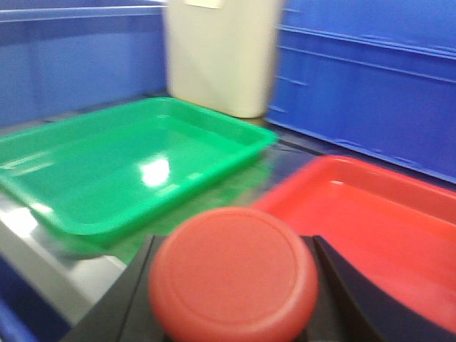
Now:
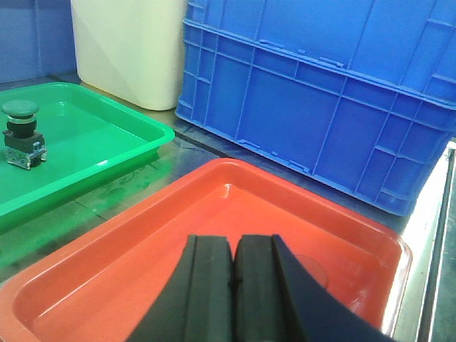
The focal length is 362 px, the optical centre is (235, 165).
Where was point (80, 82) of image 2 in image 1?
[173, 97]
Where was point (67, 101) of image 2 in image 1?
[166, 113]
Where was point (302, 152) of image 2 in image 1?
[412, 148]
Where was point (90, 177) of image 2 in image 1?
[208, 176]
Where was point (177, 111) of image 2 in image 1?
[268, 117]
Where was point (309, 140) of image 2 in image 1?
[419, 134]
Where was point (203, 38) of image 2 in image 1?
[301, 41]
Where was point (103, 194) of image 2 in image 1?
[218, 193]
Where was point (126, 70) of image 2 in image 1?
[218, 81]
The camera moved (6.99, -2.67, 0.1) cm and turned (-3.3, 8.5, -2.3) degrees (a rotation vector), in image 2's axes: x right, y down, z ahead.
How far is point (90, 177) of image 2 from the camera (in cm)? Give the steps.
Match in image 1: (208, 176)
Lens distortion: small
Corrected for the turn = (208, 176) rotated by (3.3, -8.5, 2.3) degrees = (153, 153)
Disparity in x = 153 - 90 = 63 px
Pixels from centre = 153 - 235 = -82 px
Depth = (focal length * move right - pixels from centre * move ahead) / disparity = (362 * 6.99 - (-82) * 0.1) / 63 = (2530.38 - (-8.2)) / 63 = 2538.58 / 63 = 40.3 cm
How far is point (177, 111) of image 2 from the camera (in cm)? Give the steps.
Match in image 1: (268, 117)
Lens distortion: small
Corrected for the turn = (268, 117) rotated by (3.3, -8.5, 2.3) degrees = (217, 96)
Disparity in x = 217 - 177 = 40 px
Pixels from centre = 217 - 235 = -18 px
Depth = (focal length * move right - pixels from centre * move ahead) / disparity = (362 * 6.99 - (-18) * 0.1) / 40 = (2530.38 - (-1.8)) / 40 = 2532.18 / 40 = 63.3 cm
